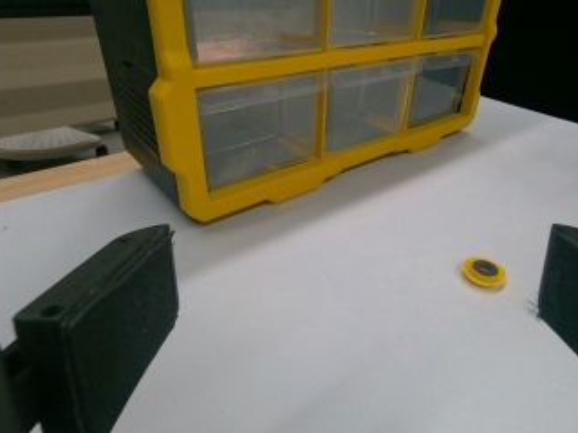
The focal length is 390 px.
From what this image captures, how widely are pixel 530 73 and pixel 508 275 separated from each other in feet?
2.112

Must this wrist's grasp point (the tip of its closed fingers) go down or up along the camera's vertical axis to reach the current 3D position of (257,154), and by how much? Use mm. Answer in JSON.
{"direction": "up", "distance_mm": 59}

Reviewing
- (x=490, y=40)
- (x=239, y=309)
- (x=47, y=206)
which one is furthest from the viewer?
(x=490, y=40)

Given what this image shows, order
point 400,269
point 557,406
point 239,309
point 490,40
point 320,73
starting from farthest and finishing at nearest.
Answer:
point 490,40, point 320,73, point 400,269, point 239,309, point 557,406

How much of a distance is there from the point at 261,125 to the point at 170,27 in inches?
4.01

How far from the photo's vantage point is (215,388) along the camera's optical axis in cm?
20.0

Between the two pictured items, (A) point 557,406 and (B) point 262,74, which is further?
(B) point 262,74

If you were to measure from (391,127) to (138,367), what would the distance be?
15.29 inches

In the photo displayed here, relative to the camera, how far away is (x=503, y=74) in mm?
778

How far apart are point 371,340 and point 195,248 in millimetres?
146

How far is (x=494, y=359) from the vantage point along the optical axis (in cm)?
21.1

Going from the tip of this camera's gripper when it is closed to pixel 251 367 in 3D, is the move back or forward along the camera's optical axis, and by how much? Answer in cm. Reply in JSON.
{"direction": "forward", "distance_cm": 9.8}

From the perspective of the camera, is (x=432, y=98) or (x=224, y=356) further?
(x=432, y=98)

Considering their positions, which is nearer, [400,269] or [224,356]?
[224,356]

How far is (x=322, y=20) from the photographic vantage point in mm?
304

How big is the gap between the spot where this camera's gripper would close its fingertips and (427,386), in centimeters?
13.0

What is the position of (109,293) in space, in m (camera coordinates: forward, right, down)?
(0.070, -0.031, 0.013)

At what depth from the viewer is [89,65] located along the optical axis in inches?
46.41

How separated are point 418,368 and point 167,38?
23.8 cm

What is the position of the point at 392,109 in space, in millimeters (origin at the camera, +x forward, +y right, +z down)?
(407, 110, -114)

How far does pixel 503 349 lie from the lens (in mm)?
216

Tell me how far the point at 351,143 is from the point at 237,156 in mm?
130

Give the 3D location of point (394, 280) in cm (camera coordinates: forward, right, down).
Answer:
(26.6, 7.3, 4.4)

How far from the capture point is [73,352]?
0.061 metres

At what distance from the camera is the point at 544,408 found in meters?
0.186

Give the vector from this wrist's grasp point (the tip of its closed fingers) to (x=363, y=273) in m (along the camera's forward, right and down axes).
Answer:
(0.159, 0.036, 0.032)

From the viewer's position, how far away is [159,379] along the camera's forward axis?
0.204 meters
